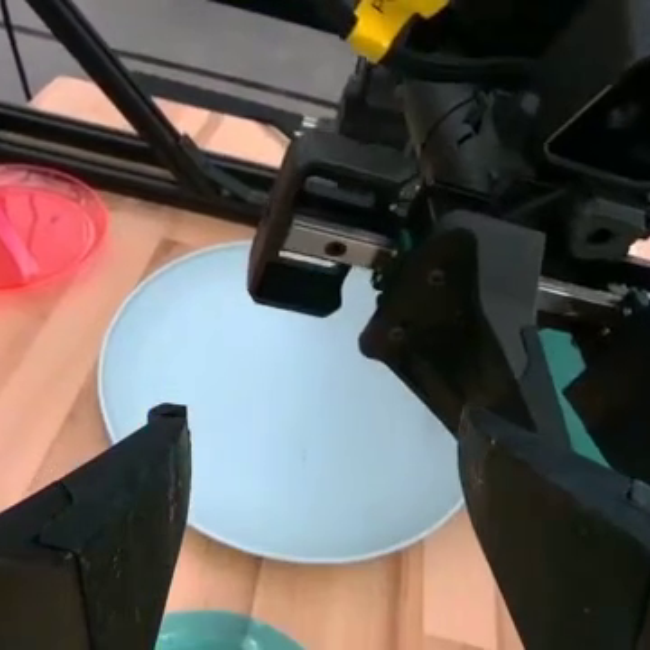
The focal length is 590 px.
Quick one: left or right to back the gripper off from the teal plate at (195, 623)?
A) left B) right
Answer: B
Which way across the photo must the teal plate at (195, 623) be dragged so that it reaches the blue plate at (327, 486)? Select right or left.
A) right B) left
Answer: A
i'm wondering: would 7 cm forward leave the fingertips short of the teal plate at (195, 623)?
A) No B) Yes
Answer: B
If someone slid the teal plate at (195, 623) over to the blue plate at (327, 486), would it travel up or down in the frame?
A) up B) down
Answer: A
